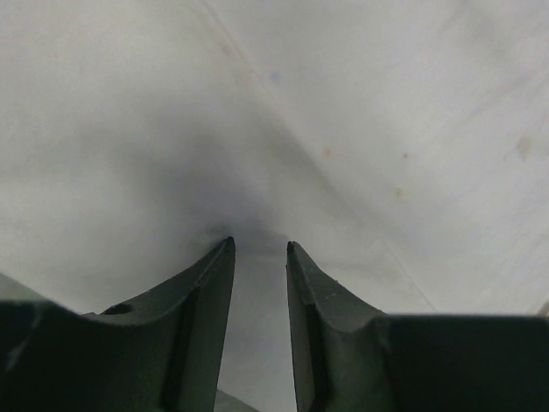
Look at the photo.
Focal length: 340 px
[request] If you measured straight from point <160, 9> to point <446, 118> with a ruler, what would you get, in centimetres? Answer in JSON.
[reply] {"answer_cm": 14.4}
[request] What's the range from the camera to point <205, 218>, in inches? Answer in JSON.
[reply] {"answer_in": 5.7}
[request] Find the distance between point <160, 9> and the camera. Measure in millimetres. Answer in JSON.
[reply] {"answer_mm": 116}
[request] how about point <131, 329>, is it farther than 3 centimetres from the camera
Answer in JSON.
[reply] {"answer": true}
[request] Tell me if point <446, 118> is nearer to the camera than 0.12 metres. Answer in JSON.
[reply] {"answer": false}
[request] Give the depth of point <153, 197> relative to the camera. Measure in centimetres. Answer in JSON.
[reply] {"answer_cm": 13.4}
